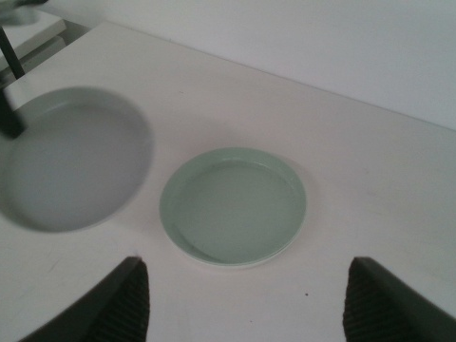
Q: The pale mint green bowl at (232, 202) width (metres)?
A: approximately 0.183 m
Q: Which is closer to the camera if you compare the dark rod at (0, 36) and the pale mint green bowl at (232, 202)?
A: the pale mint green bowl
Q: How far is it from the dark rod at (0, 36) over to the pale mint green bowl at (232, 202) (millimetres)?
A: approximately 514 mm
